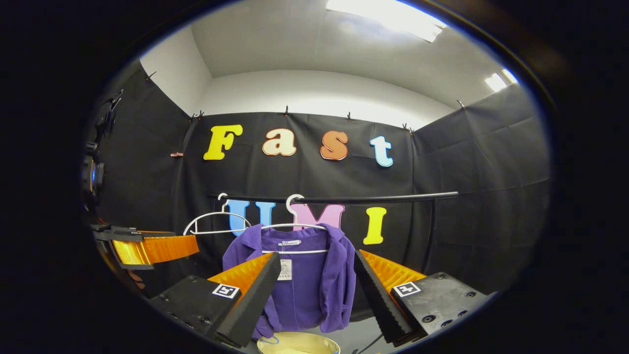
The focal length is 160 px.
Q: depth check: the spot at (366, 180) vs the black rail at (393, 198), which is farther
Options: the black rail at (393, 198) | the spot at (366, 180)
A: the spot at (366, 180)
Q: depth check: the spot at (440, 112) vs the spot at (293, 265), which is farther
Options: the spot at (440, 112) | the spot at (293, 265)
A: the spot at (440, 112)
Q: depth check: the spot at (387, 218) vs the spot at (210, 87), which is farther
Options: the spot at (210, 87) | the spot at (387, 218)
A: the spot at (210, 87)
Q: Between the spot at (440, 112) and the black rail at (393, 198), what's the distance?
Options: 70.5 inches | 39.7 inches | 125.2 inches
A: 125.2 inches
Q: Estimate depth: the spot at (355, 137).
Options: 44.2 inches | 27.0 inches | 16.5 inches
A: 44.2 inches
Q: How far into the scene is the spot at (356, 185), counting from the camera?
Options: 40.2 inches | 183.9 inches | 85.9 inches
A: 40.2 inches
